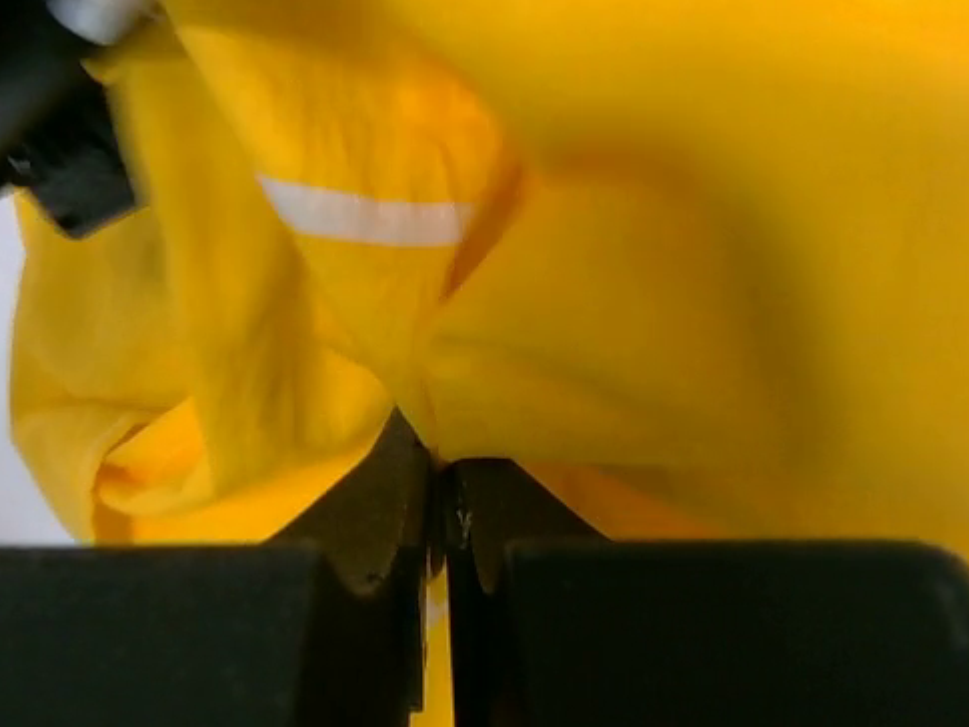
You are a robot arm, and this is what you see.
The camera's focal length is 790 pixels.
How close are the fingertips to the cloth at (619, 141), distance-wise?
It measures 6.2 centimeters.
